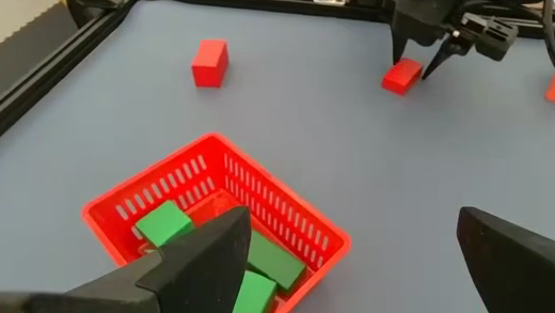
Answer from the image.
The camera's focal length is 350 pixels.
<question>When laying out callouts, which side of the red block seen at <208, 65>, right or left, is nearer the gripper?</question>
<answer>right</answer>
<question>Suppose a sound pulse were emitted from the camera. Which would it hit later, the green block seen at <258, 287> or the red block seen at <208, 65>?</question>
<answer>the red block</answer>
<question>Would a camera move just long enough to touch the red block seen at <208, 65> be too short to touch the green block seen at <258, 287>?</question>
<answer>no</answer>
